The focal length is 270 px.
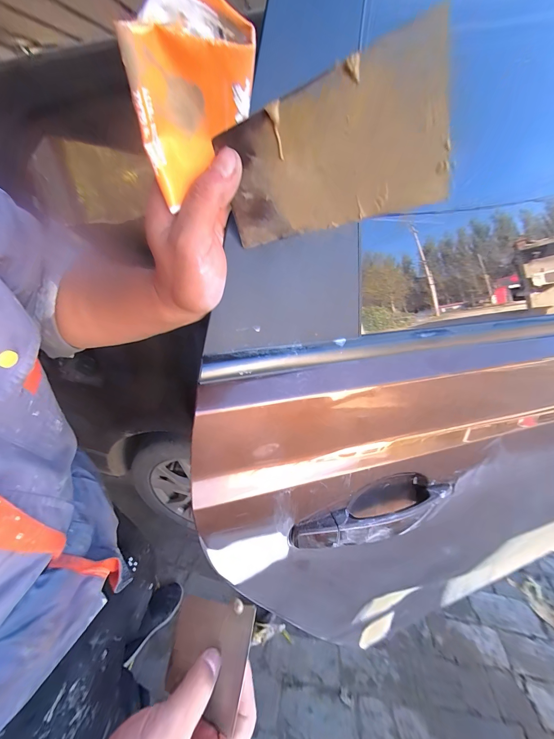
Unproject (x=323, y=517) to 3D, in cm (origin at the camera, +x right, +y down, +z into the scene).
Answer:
(5.3, 16.7, 31.3)

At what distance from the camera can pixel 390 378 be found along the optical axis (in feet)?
0.988

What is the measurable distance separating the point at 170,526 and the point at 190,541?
0.367 feet

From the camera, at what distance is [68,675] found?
394 mm

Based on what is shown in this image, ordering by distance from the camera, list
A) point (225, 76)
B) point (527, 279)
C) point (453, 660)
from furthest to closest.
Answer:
point (527, 279), point (453, 660), point (225, 76)

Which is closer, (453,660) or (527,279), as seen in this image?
(453,660)

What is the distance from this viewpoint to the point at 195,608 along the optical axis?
0.301 m

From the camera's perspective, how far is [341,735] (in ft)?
2.633

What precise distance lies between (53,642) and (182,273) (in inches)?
17.76

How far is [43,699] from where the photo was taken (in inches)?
14.31

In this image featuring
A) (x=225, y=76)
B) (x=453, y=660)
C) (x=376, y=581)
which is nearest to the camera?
(x=225, y=76)

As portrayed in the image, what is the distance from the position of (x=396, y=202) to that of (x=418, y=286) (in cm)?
147.0

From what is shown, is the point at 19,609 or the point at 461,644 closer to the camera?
the point at 19,609

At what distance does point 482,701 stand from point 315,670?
19.35 inches

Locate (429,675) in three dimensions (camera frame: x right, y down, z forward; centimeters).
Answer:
(48.8, 97.9, 90.0)

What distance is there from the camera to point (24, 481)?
0.236 meters

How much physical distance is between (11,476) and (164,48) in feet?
0.994

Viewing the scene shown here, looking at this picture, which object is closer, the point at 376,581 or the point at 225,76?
the point at 225,76

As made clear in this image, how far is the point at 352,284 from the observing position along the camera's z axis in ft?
0.945

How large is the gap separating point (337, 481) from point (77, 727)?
21.48 inches

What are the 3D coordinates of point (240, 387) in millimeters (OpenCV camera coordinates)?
(-35, 17, 261)

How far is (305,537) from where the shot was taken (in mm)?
302

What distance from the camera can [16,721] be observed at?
1.113 ft
